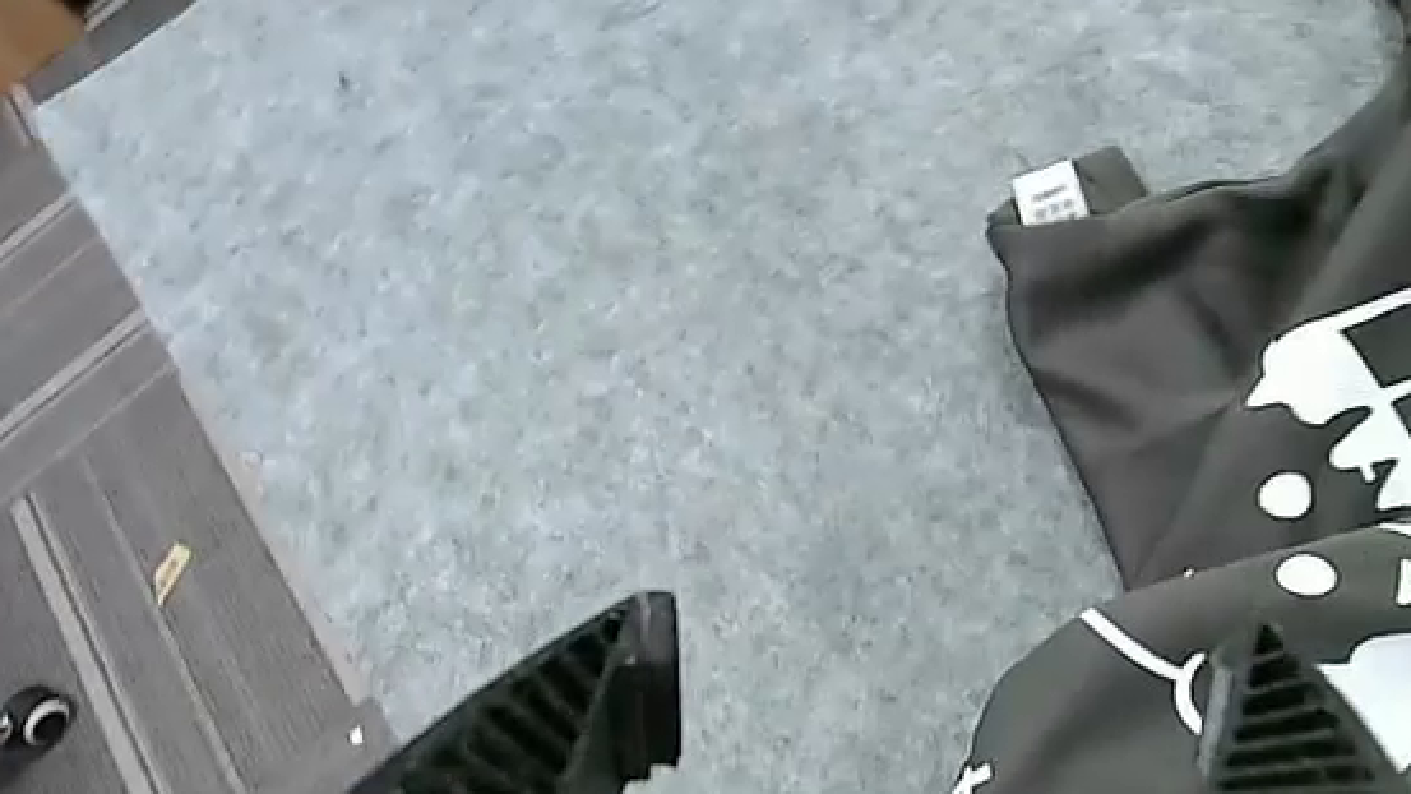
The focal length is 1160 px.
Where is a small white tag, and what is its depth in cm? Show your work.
Pixel: (1049, 195)
Opposite edges: (1016, 206), (1080, 187)
Size in the image = sqrt((1080 - 1016)**2 + (206 - 187)**2) = 67 px
Real size ~ 1.6 cm
Depth = focal length * real size / size in the image = 1160 * 1.6 / 67 = 27.7 cm
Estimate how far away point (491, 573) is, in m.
0.321
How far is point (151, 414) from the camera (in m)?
1.373
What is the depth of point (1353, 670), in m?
0.233
